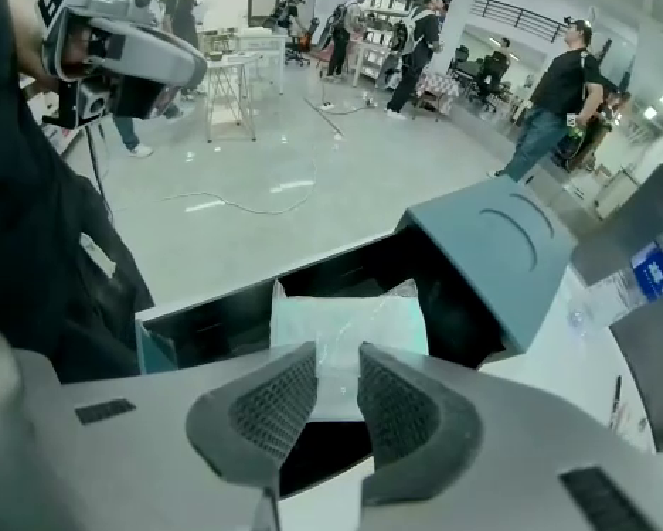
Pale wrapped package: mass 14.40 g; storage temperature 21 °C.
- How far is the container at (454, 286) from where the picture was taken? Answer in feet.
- The container at (454, 286) sits about 0.5 ft away.
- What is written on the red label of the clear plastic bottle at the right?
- The label is blue, not red.
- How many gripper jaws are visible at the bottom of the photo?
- Two jaws.
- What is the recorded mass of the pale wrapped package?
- The recorded mass of the package is 14.40 g.
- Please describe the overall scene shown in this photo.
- A gripper with dark, textured jaws is positioned over an open box with a dark interior, near a pale package in clear wrapping. Beyond it is a bright indoor space with a glossy, light-coloured floor, a cable on the floor, and several people standing among tables and equipment. A clear plastic bottle lies at the right.
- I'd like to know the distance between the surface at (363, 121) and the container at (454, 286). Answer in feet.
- Roughly 7.9 ft in a straight line.
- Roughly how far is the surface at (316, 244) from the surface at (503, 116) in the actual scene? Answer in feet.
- Best guess: 13.3 ft.
